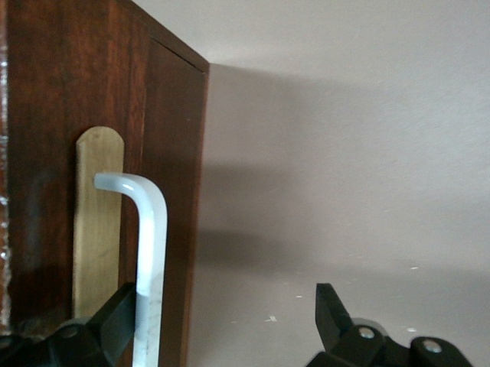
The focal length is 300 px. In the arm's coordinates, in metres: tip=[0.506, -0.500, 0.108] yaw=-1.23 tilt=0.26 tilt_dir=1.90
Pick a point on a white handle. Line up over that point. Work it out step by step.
White handle: at (140, 189)
Spot straight below the gripper: (268, 243)
Offset right in the image ≈ -0.028 m
Offset up in the image ≈ 0.064 m
Image right, in the arm's axes = (cos(yaw), sin(yaw)) = (cos(-1.23), sin(-1.23)) = (0.334, -0.942)
Image up, in the arm's axes = (-sin(yaw), cos(yaw)) = (0.942, 0.334)
Move = offset right × image right + offset up × image up = -0.028 × (0.334, -0.942) + 0.064 × (0.942, 0.334) = (0.051, 0.048) m
Target = tip + move = (0.506, -0.500) + (0.051, 0.048) = (0.557, -0.452) m
Length of the move = √(0.051² + 0.048²) = 0.070 m
Lined up before moving (within 0.02 m)? 0.070 ≥ 0.02, so no
